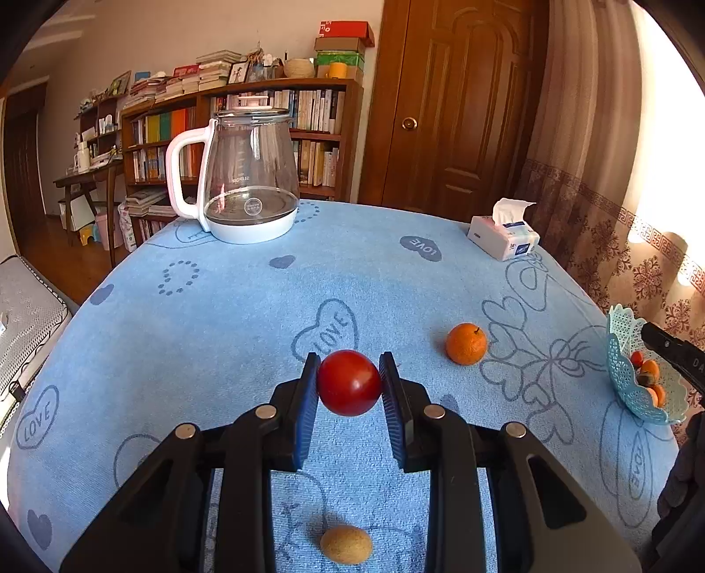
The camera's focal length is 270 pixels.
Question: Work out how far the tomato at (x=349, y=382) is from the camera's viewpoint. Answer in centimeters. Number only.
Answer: 10.1

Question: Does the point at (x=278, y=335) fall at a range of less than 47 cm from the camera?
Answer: Yes

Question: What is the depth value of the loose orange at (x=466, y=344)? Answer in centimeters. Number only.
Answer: 22.1

